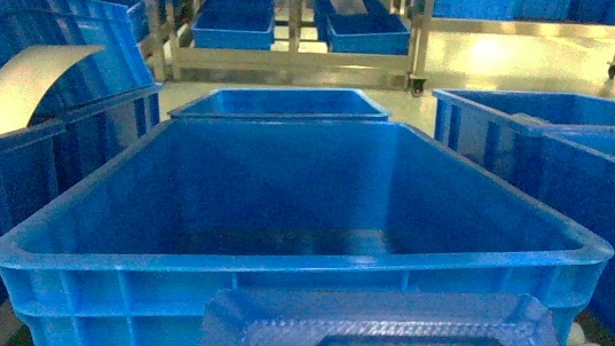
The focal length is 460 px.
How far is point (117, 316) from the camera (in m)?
0.22
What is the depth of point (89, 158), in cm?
68.5
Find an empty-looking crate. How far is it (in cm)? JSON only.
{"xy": [389, 202], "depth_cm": 62.0}
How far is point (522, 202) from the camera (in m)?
0.32
